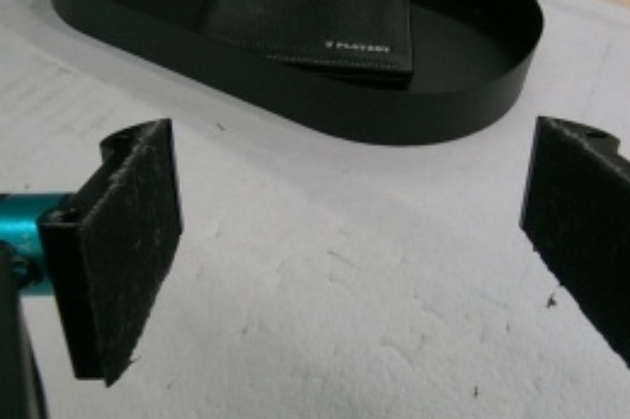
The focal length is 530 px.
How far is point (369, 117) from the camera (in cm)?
22.4
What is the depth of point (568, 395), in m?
0.159
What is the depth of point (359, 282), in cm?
18.6
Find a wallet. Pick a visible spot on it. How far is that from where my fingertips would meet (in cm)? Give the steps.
Where the fingertips would meet: pixel (351, 211), depth ≈ 11.2 cm
Wallet: pixel (311, 20), depth ≈ 27.6 cm
Ahead = object depth − fingertip depth = 27.6 − 11.2 = 16.4 cm
Right of the fingertips ≈ -0.8 cm
Down from the fingertips ≈ -9.1 cm
Total distance = √(ahead² + right² + down²) = √(16.4² + (-0.8)² + (-9.1)²) = 18.8 cm
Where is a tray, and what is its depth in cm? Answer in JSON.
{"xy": [476, 98], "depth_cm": 22.3}
